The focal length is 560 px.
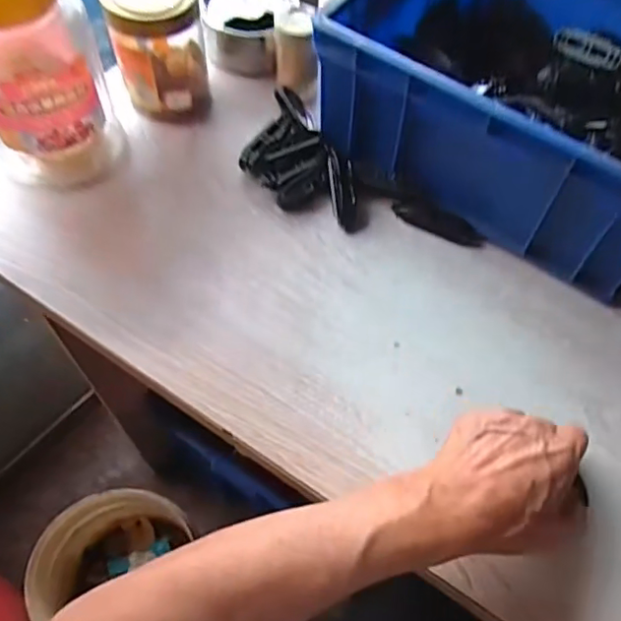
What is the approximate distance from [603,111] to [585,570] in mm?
421

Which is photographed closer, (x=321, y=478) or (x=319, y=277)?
(x=321, y=478)

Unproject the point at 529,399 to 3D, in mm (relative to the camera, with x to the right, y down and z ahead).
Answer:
(183, 76, 446)

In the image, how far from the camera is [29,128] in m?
0.509

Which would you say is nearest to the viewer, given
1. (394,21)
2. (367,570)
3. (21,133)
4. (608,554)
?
(367,570)

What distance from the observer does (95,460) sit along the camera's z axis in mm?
1162

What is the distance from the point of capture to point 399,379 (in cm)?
45.7

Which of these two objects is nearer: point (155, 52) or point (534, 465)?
point (534, 465)

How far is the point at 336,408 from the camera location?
0.440 meters

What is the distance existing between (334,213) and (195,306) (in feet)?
0.523

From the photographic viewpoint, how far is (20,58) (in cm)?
50.9

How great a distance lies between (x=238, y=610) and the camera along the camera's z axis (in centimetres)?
28.4

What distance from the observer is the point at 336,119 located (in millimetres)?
556

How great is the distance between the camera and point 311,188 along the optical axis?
1.812ft

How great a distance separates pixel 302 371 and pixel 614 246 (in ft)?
0.904

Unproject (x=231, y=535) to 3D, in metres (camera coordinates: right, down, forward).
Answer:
(-0.046, 0.135, 0.314)

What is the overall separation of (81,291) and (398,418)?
28.6 centimetres

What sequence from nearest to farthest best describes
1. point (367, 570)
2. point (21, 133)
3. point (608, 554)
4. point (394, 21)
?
point (367, 570), point (608, 554), point (21, 133), point (394, 21)

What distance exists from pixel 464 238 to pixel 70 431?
95.5 centimetres

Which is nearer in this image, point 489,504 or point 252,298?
point 489,504

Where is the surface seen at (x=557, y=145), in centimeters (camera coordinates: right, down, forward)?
(18.7, -11.9, 43.4)

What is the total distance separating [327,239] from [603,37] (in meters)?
0.327

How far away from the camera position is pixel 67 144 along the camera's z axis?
0.533 m
